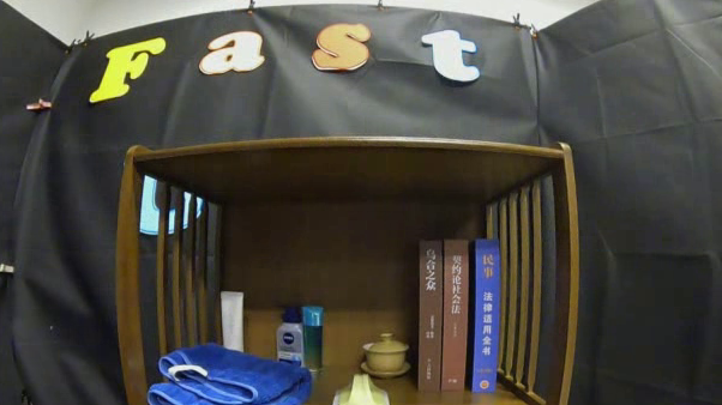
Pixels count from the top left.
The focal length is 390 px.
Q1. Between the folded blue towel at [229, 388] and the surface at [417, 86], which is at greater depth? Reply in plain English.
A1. Ranking the folded blue towel at [229, 388] and the surface at [417, 86] by depth, the farther comes out as the surface at [417, 86].

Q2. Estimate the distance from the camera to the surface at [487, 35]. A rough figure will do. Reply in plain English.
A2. The camera depth at the surface at [487, 35] is 142 centimetres.

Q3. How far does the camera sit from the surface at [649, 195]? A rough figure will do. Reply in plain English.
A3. The estimated depth of the surface at [649, 195] from the camera is 82 centimetres.

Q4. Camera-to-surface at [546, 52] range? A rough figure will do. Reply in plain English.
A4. Relative to the camera, the surface at [546, 52] sits at a depth of 134 centimetres.

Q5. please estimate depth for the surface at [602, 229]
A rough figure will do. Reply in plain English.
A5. The distance from the camera to the surface at [602, 229] is 94 centimetres.

